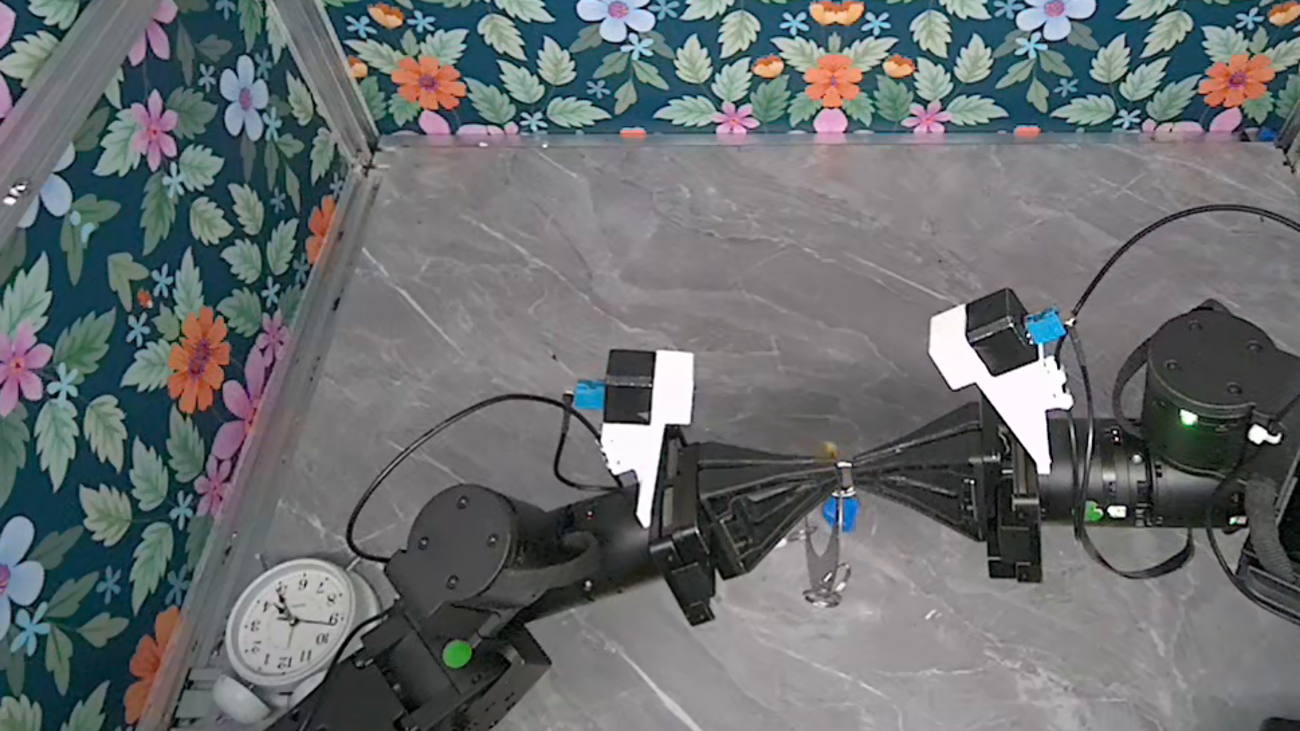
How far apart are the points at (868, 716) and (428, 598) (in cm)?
47.4
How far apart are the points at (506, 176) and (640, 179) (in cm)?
16.4
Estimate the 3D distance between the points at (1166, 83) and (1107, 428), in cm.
80.3
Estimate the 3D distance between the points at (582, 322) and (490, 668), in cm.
55.2
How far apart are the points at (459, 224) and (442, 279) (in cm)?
8.4
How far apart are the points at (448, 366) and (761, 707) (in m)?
0.470
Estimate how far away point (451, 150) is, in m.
1.244
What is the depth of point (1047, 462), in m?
0.507
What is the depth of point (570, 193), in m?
1.185
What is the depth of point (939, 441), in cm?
52.9
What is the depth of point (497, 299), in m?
1.084
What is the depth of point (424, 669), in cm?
53.5
